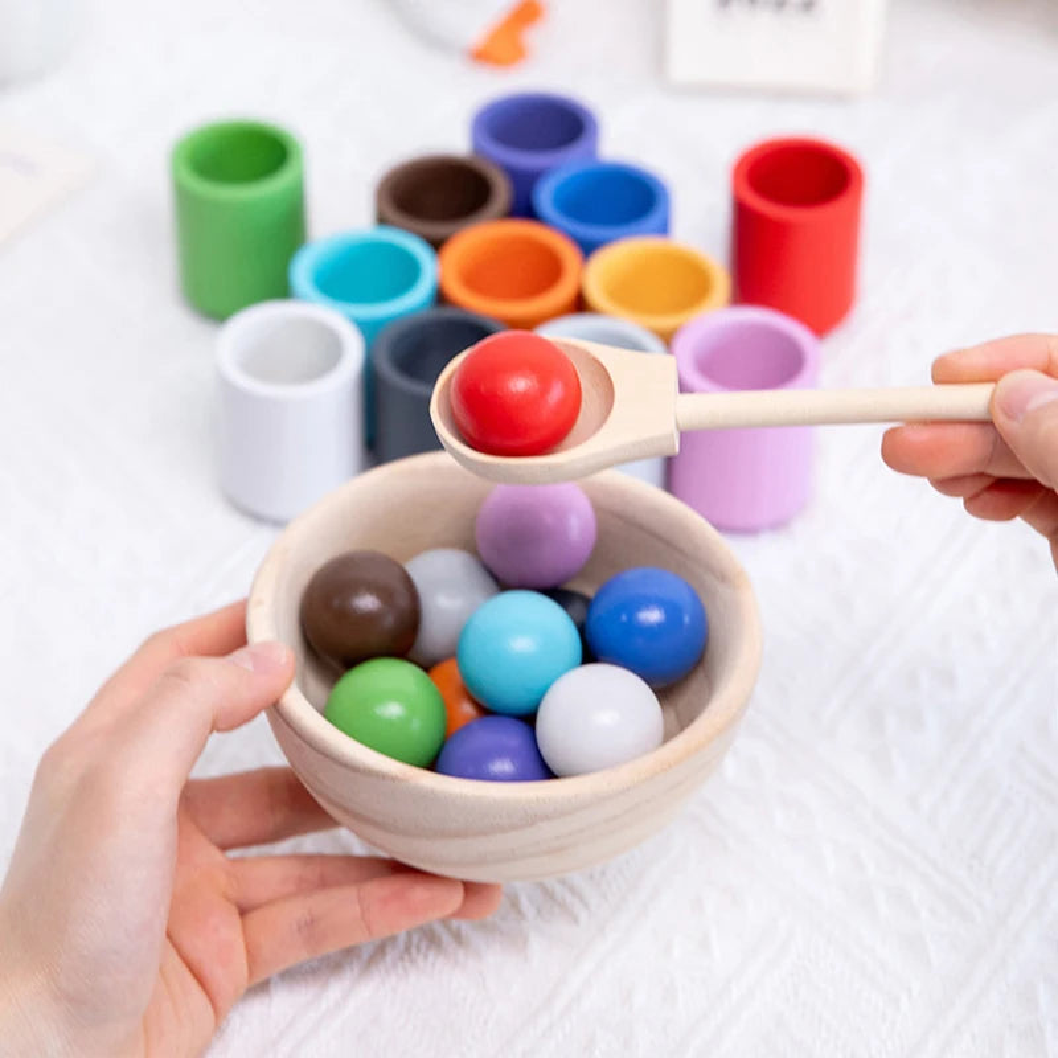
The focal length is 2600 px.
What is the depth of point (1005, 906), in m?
0.63
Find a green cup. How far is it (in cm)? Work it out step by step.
Location: (236, 214)
Edges: (225, 318), (244, 122)
Span in the image = sqrt((244 - 225)**2 + (318 - 122)**2) = 197 px
Physical span ~ 5.8 cm
Distance = focal length * physical span / span in the image = 2600 * 5.8 / 197 = 76.5 cm
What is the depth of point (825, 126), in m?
0.84
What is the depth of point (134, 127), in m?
0.84
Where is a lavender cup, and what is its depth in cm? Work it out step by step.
Location: (753, 454)
Edges: (742, 530), (747, 306)
Span in the image = sqrt((747 - 742)**2 + (530 - 306)**2) = 224 px
Physical span ~ 6.1 cm
Distance = focal length * physical span / span in the image = 2600 * 6.1 / 224 = 70.8 cm
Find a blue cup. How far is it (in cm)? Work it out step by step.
Location: (366, 283)
Edges: (361, 230), (372, 445)
Span in the image = sqrt((372 - 361)**2 + (445 - 230)**2) = 215 px
Physical span ~ 6.2 cm
Distance = focal length * physical span / span in the image = 2600 * 6.2 / 215 = 75.0 cm
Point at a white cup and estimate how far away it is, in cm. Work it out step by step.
Location: (288, 406)
Edges: (278, 520), (296, 303)
Span in the image = sqrt((296 - 278)**2 + (520 - 303)**2) = 218 px
Physical span ~ 6.0 cm
Distance = focal length * physical span / span in the image = 2600 * 6.0 / 218 = 71.6 cm
